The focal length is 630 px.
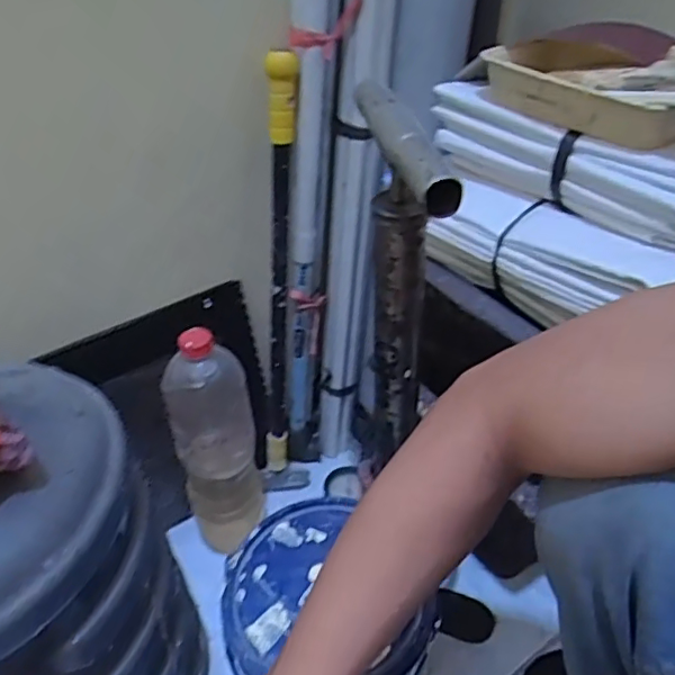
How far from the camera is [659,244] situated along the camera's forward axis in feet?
1.46

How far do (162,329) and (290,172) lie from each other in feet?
0.72

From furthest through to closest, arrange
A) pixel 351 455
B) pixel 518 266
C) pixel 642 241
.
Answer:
pixel 351 455 → pixel 518 266 → pixel 642 241

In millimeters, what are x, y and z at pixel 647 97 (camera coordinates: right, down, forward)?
(209, -162, 426)

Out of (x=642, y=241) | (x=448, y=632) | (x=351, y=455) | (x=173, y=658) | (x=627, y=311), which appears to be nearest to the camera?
(x=627, y=311)

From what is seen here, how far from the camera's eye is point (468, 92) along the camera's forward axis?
555 mm

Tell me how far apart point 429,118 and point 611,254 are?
218mm

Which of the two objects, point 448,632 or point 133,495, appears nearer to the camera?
point 133,495

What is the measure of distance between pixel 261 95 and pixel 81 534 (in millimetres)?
419

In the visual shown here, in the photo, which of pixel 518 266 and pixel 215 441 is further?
pixel 215 441

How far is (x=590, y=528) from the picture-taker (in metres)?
0.29

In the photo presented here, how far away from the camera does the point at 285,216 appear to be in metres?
0.65

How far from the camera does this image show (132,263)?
706mm

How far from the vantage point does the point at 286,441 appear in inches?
32.00

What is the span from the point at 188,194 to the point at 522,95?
34.8cm

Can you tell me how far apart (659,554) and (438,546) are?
0.365 ft

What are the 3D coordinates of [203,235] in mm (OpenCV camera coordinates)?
(-147, -112, 692)

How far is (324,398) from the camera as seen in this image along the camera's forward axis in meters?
0.87

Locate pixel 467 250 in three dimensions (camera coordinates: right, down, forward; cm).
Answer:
(11.1, -7.4, 53.8)

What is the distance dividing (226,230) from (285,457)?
309mm

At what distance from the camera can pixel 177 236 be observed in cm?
69.3

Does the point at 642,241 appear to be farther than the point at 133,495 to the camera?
No

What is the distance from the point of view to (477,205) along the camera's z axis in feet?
1.79
